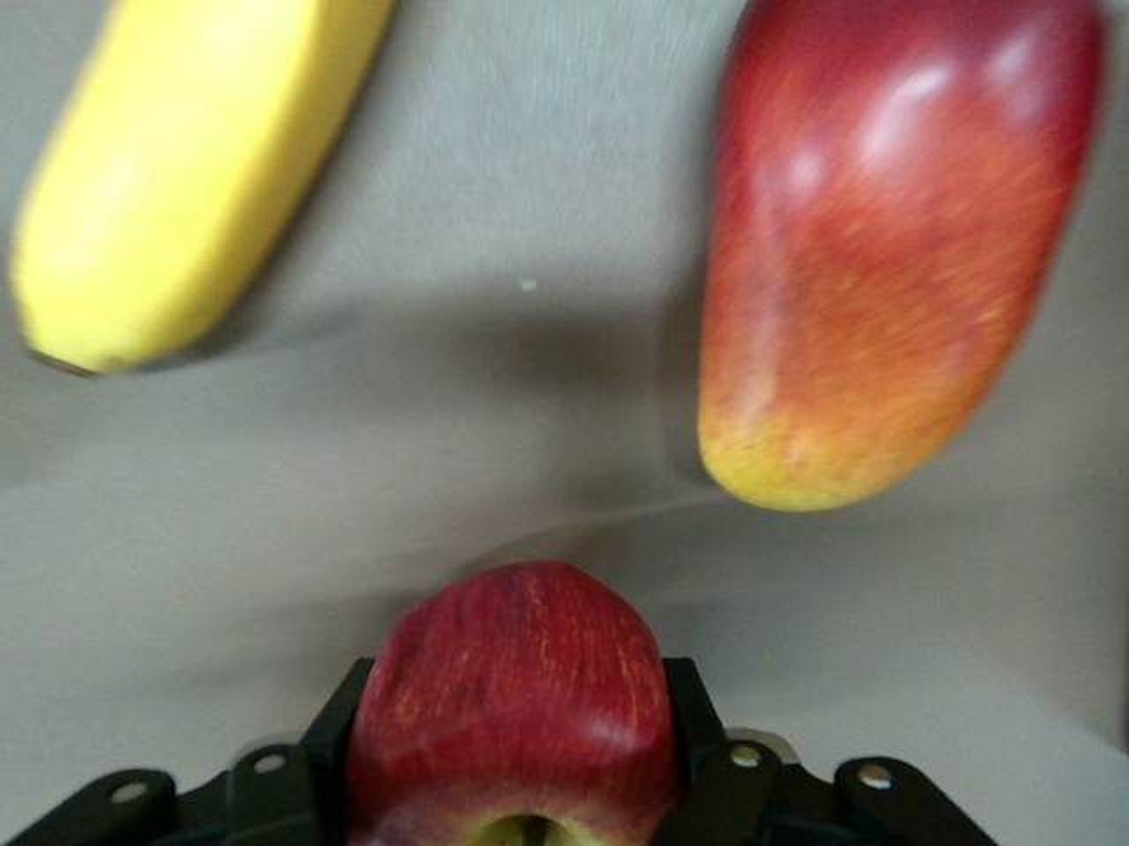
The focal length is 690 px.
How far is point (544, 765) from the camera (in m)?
0.110
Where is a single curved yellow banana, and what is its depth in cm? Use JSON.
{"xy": [184, 168], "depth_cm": 11.8}
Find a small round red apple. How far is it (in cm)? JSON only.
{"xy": [517, 704], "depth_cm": 11.4}
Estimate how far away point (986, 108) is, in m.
0.101
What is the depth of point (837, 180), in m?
0.108
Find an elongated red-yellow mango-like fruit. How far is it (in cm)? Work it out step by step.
Pixel: (891, 247)
Edges: (711, 239), (1049, 263)
Apparent size = √((1049 - 711)² + (263 - 239)²) = 339 px
Physical size ≈ 5.6 cm
Distance = focal length · physical size / apparent size = 690 · 5.6 / 339 = 11.4 cm
